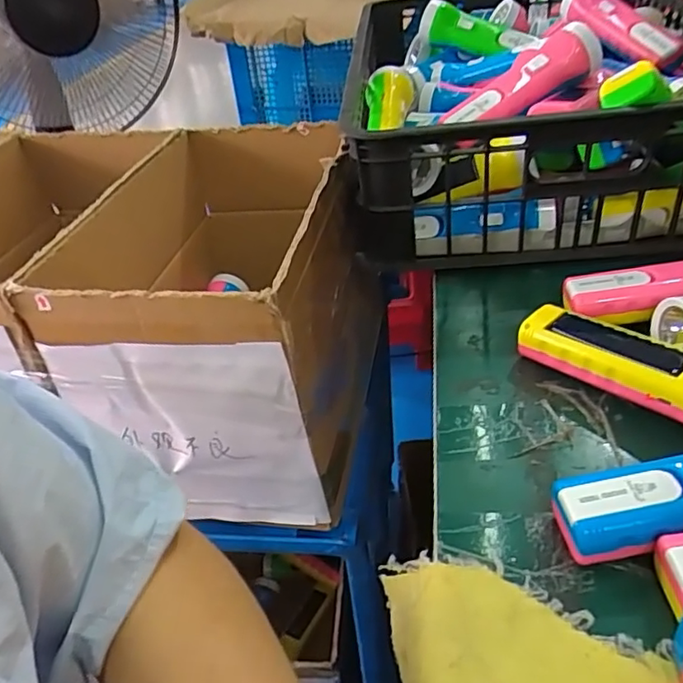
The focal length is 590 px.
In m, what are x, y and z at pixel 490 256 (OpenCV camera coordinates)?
(0.136, -0.078, 0.540)

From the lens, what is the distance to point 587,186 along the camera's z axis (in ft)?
1.606

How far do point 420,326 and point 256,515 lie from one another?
3.122ft

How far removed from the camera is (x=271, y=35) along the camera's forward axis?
51.63 inches

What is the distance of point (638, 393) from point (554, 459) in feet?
0.225

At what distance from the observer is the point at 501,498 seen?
1.151 ft

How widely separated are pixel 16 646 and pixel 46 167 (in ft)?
2.303

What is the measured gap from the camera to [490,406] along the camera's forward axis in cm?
41.2

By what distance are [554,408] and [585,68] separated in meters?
0.339

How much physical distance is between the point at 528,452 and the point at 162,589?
230mm

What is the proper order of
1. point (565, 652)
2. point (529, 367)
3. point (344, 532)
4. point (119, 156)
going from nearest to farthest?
point (565, 652) < point (529, 367) < point (344, 532) < point (119, 156)

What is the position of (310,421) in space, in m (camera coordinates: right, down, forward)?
(-0.024, 0.064, 0.470)

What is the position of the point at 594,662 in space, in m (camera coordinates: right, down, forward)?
(0.117, 0.148, 0.272)

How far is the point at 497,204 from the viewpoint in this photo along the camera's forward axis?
51.3cm

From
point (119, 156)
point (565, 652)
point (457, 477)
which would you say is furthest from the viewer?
point (119, 156)

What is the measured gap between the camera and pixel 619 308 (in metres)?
0.440

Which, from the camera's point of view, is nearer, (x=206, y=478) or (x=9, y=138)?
(x=206, y=478)

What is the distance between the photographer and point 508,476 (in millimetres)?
364

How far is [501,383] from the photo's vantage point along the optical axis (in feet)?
1.402

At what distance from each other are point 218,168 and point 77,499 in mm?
550

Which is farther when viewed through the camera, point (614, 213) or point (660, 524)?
point (614, 213)

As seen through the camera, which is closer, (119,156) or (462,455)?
(462,455)

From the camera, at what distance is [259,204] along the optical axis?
29.44 inches
